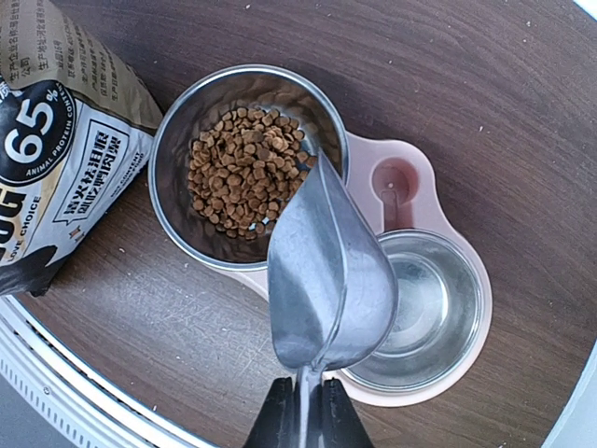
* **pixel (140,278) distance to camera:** 26.0 cm
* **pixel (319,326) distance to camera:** 9.5 cm
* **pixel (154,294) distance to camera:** 25.9 cm
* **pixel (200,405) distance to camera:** 25.0 cm
